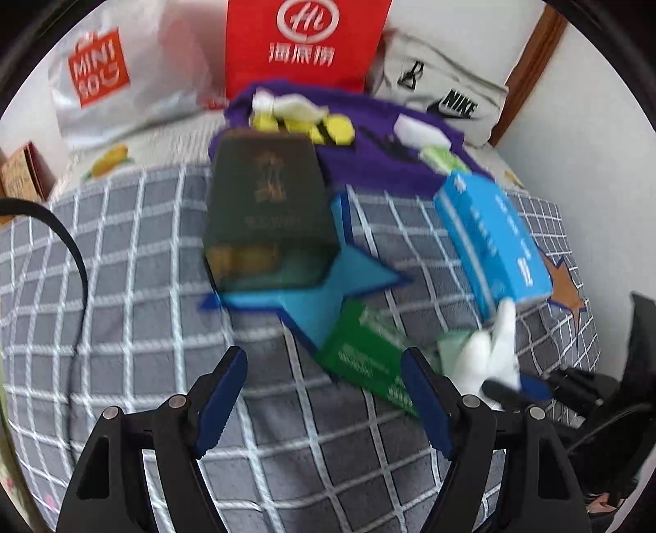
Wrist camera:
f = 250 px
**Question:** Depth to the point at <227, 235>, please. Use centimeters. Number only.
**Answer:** 12.5

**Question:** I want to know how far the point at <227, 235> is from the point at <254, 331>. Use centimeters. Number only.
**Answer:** 7.2

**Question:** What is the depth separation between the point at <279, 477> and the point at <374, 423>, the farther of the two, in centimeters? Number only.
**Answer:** 3.4

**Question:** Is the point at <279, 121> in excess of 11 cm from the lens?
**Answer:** yes

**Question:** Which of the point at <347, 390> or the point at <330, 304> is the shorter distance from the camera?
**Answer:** point at <347, 390>

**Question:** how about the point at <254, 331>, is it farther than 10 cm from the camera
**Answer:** yes

